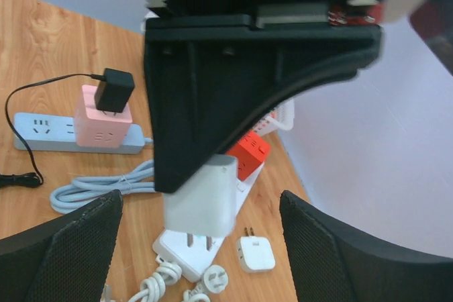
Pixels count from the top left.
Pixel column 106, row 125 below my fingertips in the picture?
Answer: no
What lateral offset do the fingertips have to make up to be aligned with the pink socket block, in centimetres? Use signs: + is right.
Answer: -13.7
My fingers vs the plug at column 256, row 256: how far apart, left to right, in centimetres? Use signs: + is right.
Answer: 7.8
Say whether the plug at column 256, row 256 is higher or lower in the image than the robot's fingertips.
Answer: lower
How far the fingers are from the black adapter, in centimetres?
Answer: 24.6
